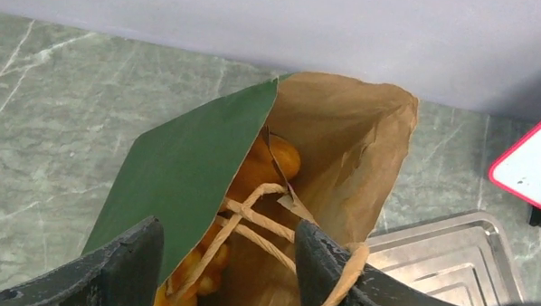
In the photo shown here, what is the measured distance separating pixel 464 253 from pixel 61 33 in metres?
0.586

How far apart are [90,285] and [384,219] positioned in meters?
0.482

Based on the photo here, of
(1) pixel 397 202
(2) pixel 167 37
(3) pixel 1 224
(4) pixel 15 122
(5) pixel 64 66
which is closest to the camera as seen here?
(3) pixel 1 224

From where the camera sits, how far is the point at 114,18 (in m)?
0.451

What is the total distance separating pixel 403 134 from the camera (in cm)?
23.2

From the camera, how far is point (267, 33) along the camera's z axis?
481 millimetres

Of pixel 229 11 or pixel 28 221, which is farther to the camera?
pixel 229 11

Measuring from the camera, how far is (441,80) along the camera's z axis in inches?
22.53

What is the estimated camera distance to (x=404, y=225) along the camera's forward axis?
52.4 centimetres

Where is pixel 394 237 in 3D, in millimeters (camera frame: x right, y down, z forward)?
(159, 109, 508)

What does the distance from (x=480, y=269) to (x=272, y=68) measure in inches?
15.57

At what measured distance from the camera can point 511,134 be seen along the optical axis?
0.649 metres

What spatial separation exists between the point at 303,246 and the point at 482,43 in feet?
1.616

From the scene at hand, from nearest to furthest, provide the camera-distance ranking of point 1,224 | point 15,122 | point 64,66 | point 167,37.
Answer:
point 1,224 → point 15,122 → point 64,66 → point 167,37

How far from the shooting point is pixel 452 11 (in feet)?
1.493

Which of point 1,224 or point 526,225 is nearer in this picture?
point 1,224

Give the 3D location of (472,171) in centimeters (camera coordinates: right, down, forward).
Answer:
(29.8, 2.8, 59.6)

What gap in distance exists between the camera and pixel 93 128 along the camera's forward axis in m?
0.422

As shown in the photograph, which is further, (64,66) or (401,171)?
(401,171)

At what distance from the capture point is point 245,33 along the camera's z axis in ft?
1.573

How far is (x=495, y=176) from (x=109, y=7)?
0.543 metres

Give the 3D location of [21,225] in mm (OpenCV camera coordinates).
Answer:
(-248, 72, 367)

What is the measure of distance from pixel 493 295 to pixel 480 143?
8.82 inches
